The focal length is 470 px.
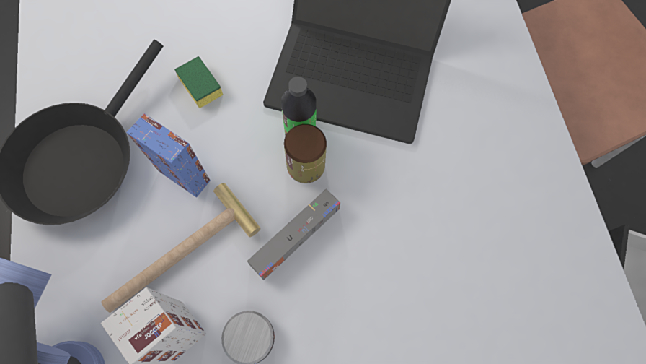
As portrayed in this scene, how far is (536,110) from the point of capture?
97.2cm

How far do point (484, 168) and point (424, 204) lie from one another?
0.142 metres

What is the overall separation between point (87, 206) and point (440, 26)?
0.765 meters

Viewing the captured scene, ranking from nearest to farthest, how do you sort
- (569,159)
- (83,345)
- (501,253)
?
(83,345), (501,253), (569,159)

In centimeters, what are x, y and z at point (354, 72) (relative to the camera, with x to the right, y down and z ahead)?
(6.5, -22.5, 97.8)

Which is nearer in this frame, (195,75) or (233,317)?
(233,317)

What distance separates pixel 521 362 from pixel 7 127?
68.35 inches

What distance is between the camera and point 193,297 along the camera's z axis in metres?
0.829

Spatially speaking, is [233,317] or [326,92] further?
[326,92]

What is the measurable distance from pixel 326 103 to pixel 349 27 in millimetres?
179

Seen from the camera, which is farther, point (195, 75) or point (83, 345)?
point (195, 75)

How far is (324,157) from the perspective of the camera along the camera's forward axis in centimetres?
83.3

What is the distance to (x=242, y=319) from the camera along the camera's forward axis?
78.5 centimetres

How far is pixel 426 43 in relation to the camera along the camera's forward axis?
38.67 inches

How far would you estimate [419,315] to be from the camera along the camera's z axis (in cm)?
82.7

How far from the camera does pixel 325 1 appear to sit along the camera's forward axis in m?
0.975

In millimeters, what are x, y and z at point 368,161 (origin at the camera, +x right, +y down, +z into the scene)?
(89, -40, 924)

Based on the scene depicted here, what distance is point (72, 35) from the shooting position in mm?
1007

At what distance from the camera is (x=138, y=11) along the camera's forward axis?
1032 mm

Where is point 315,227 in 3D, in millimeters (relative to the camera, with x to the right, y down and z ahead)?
(-13, 80, 841)

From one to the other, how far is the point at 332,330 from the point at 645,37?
1167mm

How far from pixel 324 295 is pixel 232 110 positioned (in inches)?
16.08

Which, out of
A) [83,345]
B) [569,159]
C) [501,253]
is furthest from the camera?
[569,159]
